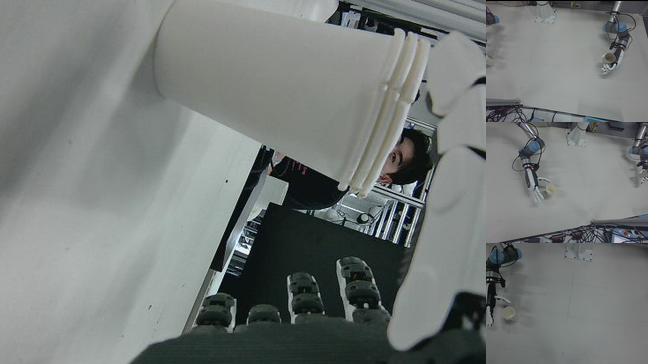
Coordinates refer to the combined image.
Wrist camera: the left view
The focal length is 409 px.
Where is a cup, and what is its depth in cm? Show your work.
Location: (272, 84)
Endpoints: (160, 27), (403, 122)
Span in the image = sqrt((403 - 160)**2 + (122 - 27)**2) = 261 px
Actual span ~ 11.8 cm
Distance from the camera = focal length * actual span / span in the image = 409 * 11.8 / 261 = 18.5 cm
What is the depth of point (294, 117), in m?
0.178
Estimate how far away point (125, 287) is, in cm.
26.3
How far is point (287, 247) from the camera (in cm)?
68.5
